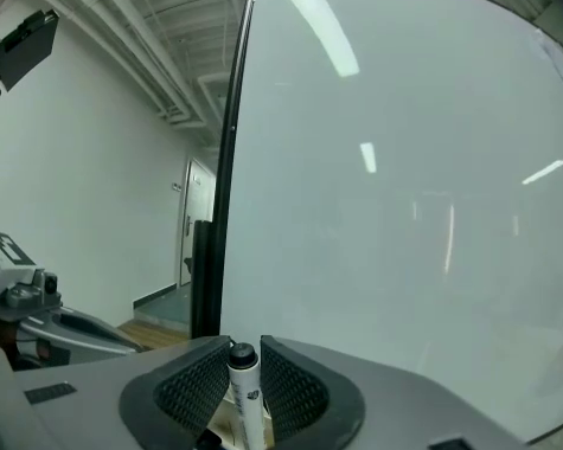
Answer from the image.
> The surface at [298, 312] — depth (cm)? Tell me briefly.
Roughly 16.9 centimeters.
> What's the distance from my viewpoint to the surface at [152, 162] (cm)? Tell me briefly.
It's 170.4 centimeters away.
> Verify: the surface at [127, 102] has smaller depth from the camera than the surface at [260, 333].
No.
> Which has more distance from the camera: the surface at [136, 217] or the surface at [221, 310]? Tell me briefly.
The more distant is the surface at [136, 217].
